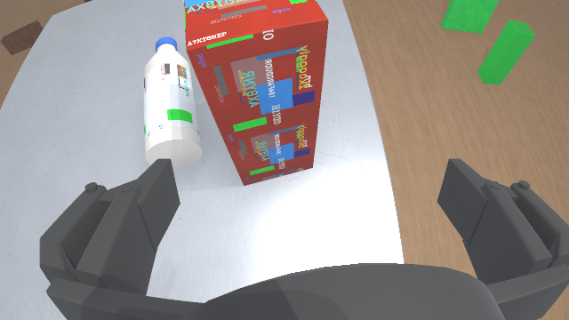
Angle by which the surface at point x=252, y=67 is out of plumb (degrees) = 0
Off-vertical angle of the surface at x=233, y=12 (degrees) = 90
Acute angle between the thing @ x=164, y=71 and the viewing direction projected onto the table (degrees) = 12
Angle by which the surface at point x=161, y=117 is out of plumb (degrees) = 90
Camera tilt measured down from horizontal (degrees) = 64
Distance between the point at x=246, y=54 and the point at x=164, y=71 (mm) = 194
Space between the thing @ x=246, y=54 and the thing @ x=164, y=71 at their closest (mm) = 32
